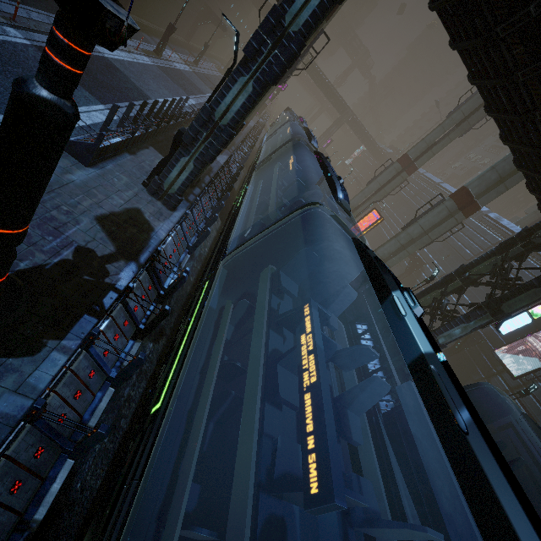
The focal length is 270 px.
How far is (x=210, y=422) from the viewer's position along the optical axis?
432 cm

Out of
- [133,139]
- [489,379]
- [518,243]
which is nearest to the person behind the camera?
[133,139]

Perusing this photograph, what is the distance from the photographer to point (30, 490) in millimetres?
3490

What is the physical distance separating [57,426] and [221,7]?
54310 millimetres

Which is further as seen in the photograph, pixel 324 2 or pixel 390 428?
pixel 390 428

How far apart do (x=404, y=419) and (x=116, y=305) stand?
9.00m

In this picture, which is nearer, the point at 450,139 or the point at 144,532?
the point at 144,532

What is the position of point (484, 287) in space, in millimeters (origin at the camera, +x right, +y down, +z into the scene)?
(21104, 1707, 26641)

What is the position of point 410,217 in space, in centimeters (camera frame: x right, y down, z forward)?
(2158, -815, 4172)

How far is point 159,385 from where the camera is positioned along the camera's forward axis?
481cm

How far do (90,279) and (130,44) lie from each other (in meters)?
20.9

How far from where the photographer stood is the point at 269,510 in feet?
8.37

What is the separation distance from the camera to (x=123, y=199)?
866 cm

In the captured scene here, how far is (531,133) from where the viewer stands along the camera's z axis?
8523 millimetres

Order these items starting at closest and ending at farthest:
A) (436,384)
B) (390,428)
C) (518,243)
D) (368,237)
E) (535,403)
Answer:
(436,384)
(390,428)
(518,243)
(535,403)
(368,237)

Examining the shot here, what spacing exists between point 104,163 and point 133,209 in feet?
6.52

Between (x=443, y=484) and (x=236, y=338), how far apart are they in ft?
13.3

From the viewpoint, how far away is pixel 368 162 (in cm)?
6575

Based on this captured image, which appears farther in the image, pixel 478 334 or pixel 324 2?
pixel 478 334

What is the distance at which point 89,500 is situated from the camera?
15.3ft

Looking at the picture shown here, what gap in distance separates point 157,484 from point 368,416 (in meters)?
11.0

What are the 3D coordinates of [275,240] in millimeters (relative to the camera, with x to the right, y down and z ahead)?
(122, -669, 6027)

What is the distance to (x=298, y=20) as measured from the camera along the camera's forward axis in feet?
22.9
